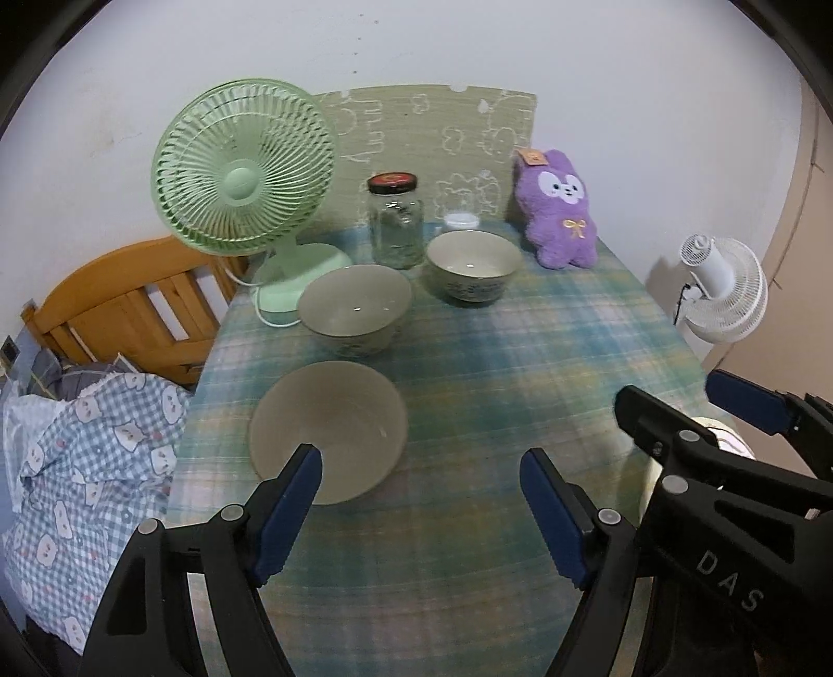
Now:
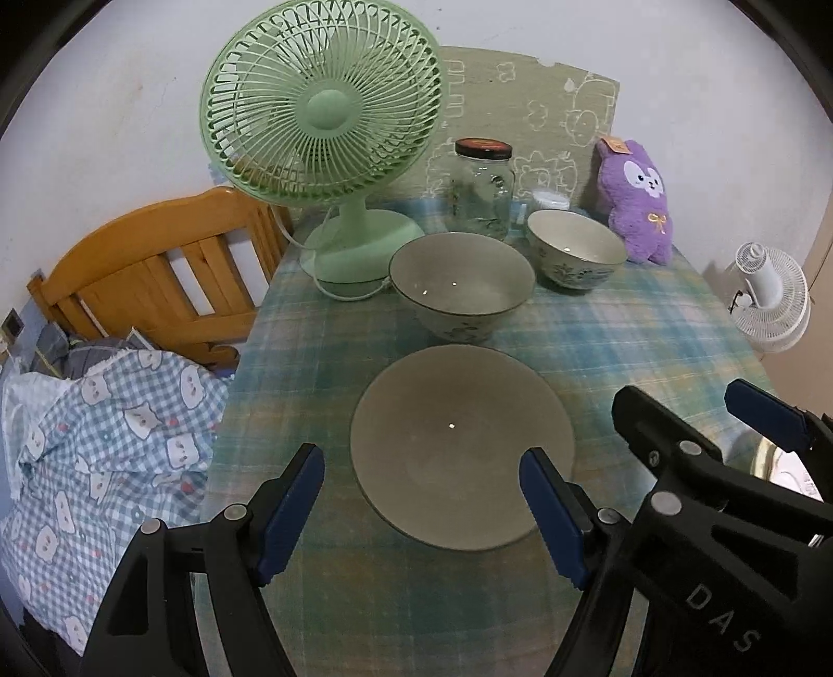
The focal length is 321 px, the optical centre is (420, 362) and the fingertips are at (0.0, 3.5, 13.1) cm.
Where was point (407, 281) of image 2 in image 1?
[310, 314]
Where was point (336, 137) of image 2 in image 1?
[248, 204]
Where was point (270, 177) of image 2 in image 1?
[204, 236]
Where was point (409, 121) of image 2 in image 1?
[306, 186]
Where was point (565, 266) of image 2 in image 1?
[456, 283]
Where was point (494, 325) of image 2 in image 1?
[377, 342]
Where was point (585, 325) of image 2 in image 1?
[482, 334]
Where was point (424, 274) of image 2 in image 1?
[327, 305]
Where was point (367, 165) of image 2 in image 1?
[278, 222]
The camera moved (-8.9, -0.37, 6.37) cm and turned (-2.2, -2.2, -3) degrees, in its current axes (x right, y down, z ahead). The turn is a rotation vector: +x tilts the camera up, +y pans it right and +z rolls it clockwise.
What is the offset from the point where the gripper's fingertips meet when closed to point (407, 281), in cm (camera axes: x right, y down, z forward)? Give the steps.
Same point in image 1: (310, 314)
Lens distortion: too large to triangulate
Estimated depth ≈ 27.5 cm
Right of the camera ≈ -1.1 cm
Down from the camera ≈ -7.1 cm
From the fingertips = (right, down, depth) - fingertips = (-1.1, -7.1, 27.5) - (0.0, 3.5, 13.1) = (-1.1, -10.6, 14.4) cm
Between the fingers? no
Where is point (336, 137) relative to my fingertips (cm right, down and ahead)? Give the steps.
Same point in image 1: (248, 204)
Lens distortion: too large to triangulate
Estimated depth ≈ 20.0 cm
Right of the camera ≈ -6.6 cm
Down from the camera ≈ -17.8 cm
From the fingertips = (right, down, depth) - fingertips = (-6.6, -17.8, 20.0) - (0.0, 3.5, 13.1) = (-6.6, -21.3, 6.9) cm
Between the fingers? no
